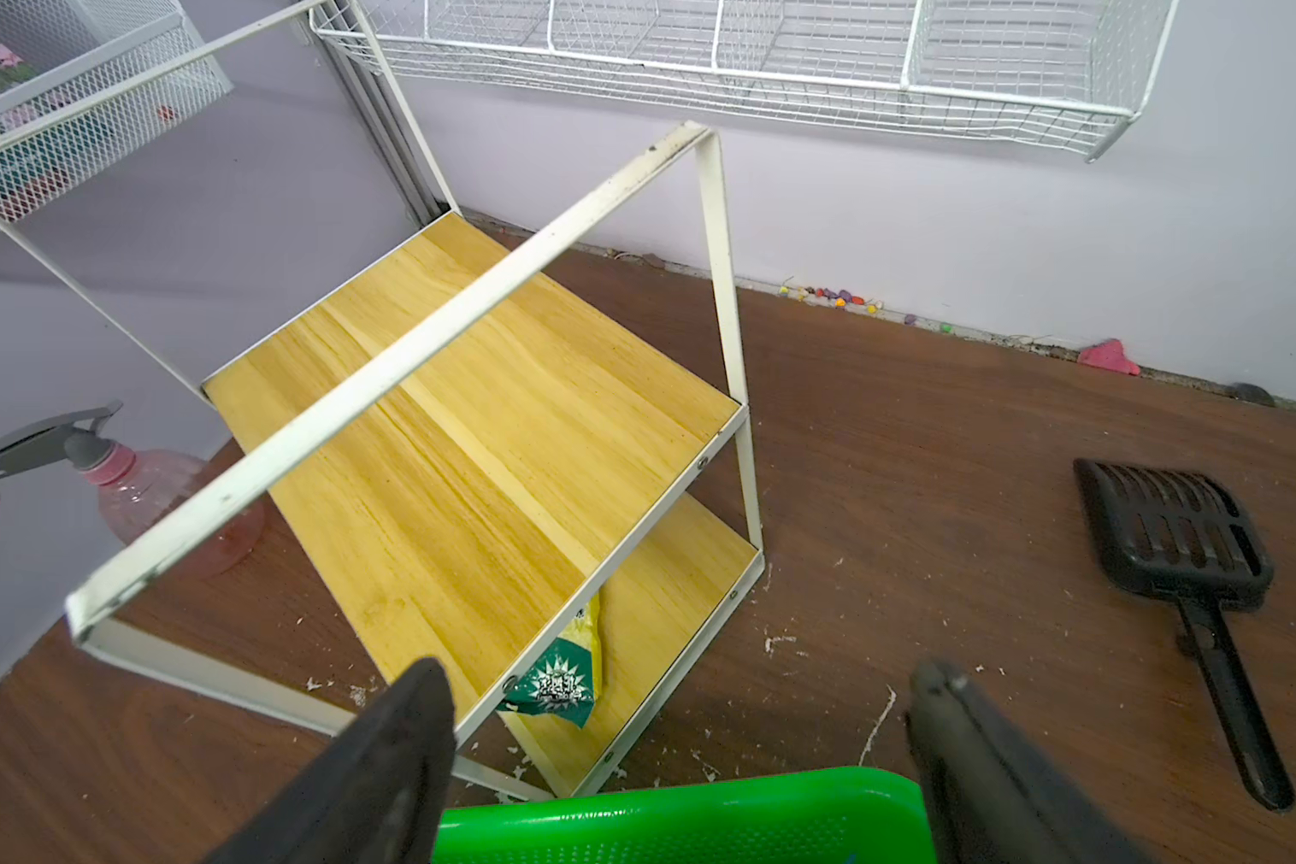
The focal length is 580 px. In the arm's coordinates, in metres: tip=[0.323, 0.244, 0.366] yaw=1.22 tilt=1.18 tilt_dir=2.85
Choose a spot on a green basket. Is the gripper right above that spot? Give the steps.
Green basket: pixel (713, 840)
Where the gripper would land: (741, 842)
Error right in the picture ≈ -0.015 m
Error up in the picture ≈ 0.001 m
Picture right, in the arm's axes = (cos(yaw), sin(yaw)) = (cos(1.22), sin(1.22)) = (0.344, 0.939)
Picture up, in the arm's axes = (-sin(yaw), cos(yaw)) = (-0.939, 0.344)
Move = error right · picture right + error up · picture up = -0.015 · (0.344, 0.939) + 0.001 · (-0.939, 0.344) = (-0.006, -0.014) m
New position = tip + move = (0.323, 0.244) + (-0.006, -0.014) = (0.317, 0.230) m
Distance to move = √((-0.006)² + (-0.014)²) = 0.015 m
Lined up (within 0.02 m)? 0.015 < 0.02, so yes
